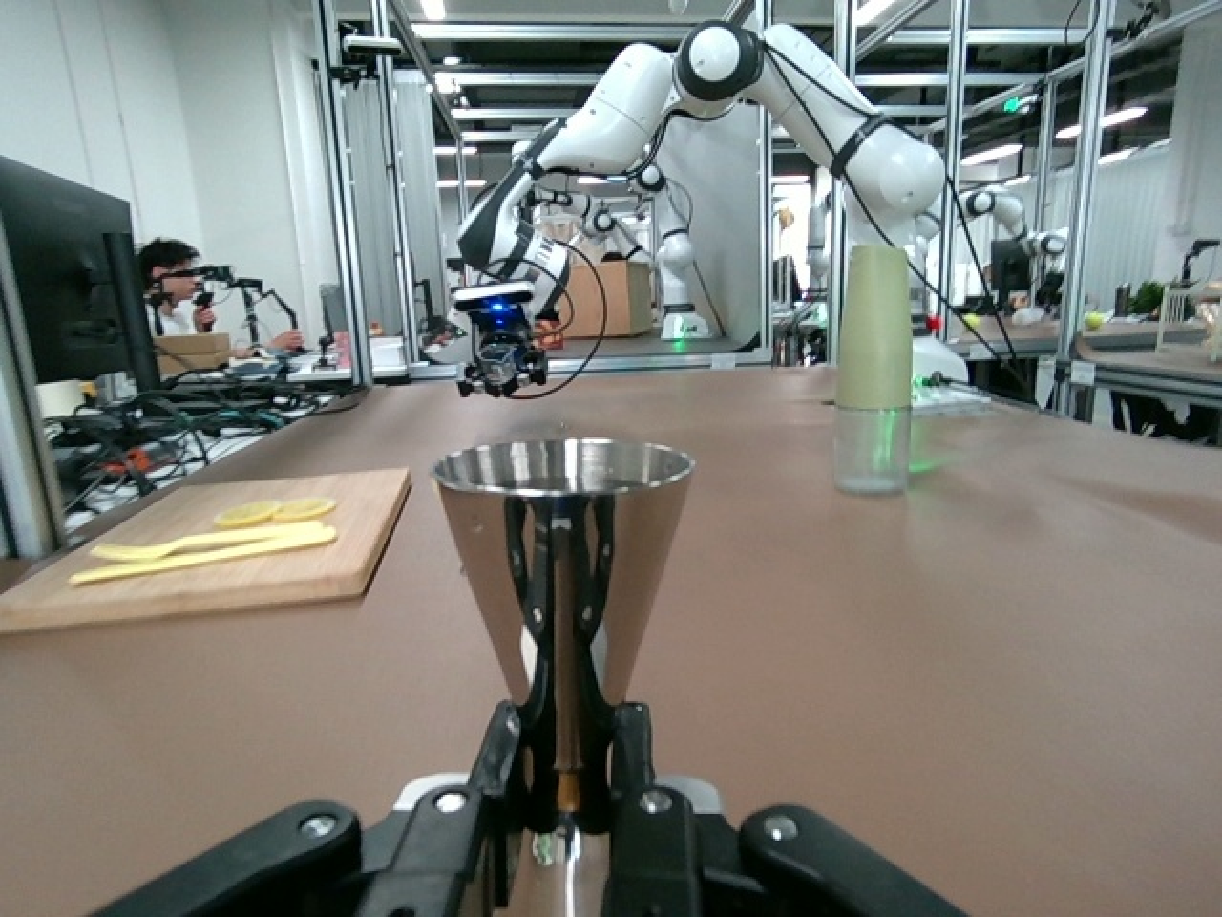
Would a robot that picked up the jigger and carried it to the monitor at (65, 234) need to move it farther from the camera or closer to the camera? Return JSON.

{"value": "farther"}

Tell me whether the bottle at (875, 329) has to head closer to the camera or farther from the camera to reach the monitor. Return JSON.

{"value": "farther"}

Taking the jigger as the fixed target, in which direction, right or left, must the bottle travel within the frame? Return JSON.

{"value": "left"}

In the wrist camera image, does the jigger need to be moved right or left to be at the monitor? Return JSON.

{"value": "left"}

